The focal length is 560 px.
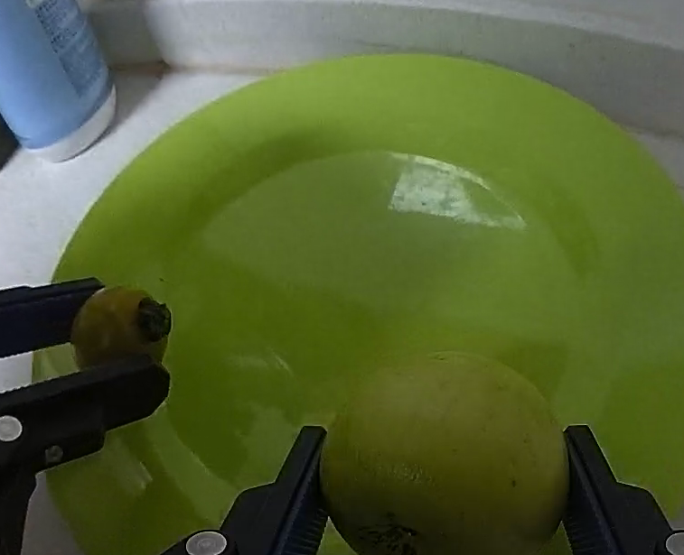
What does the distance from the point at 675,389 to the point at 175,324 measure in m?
0.155

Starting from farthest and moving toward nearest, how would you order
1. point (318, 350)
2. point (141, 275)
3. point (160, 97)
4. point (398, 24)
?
point (160, 97)
point (398, 24)
point (141, 275)
point (318, 350)

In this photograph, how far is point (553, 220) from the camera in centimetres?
17.2

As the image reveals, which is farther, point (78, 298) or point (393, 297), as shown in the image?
point (393, 297)

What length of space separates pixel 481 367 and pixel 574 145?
0.114 metres

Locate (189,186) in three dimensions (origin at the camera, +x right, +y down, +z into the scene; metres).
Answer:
(-0.059, -0.034, 0.207)

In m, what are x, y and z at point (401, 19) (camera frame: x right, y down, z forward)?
(0.021, -0.107, 0.212)

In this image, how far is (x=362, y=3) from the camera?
0.698ft

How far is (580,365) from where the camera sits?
144mm

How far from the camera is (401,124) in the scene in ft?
0.681

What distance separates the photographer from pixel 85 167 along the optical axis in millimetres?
254

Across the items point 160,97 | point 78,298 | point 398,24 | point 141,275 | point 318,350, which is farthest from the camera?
point 160,97

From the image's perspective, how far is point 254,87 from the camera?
22.4 centimetres

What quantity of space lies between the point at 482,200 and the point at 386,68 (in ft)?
0.243

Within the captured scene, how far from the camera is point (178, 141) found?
21.6 cm

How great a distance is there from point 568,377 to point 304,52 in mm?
187

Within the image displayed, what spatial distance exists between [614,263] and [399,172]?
0.083 meters

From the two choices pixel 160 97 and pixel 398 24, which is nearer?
pixel 398 24

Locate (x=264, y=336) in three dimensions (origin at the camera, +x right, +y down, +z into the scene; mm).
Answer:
(-25, 18, 174)

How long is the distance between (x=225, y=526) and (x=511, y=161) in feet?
0.504

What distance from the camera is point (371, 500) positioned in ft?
0.300

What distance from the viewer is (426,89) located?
209 mm

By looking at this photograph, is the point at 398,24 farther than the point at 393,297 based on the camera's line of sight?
Yes
